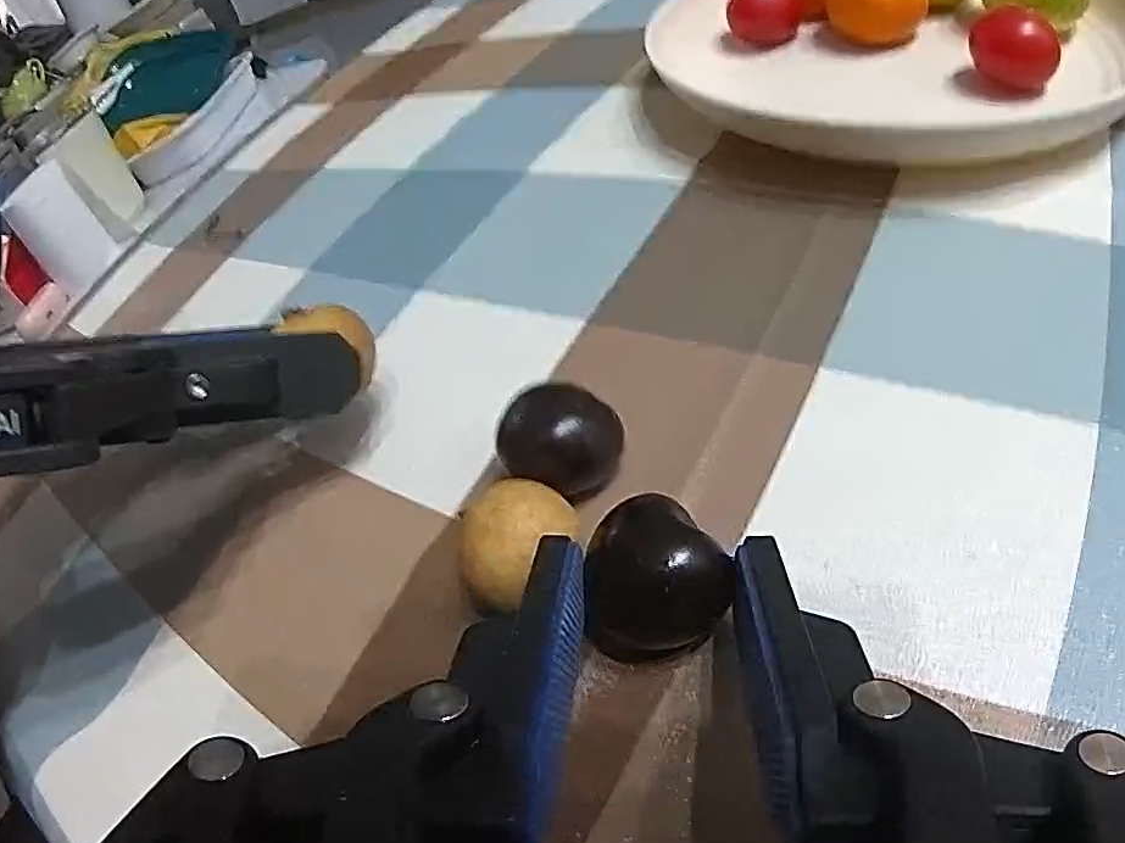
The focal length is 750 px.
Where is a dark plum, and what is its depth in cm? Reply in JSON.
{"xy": [658, 575], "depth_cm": 11.6}
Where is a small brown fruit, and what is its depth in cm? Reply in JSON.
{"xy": [513, 542], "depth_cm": 13.3}
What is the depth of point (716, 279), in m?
0.20
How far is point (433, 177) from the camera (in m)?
0.29
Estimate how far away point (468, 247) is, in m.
0.24
